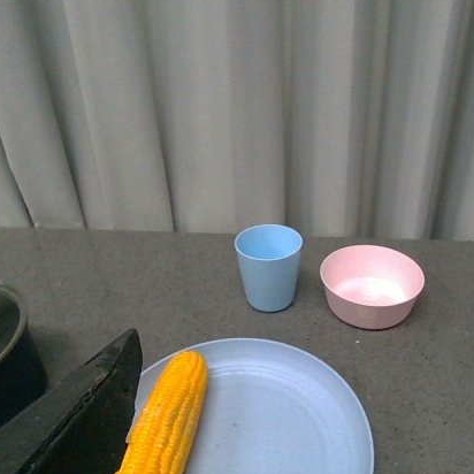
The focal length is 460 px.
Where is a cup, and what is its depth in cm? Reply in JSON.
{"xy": [267, 265], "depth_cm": 49.4}
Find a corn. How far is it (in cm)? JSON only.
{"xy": [161, 428], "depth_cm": 34.5}
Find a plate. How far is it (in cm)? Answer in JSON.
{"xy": [270, 428], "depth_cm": 39.7}
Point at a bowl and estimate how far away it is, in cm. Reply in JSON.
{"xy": [372, 284], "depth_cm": 57.6}
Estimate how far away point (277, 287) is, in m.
0.517
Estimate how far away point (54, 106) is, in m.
0.635
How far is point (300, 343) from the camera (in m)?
0.497
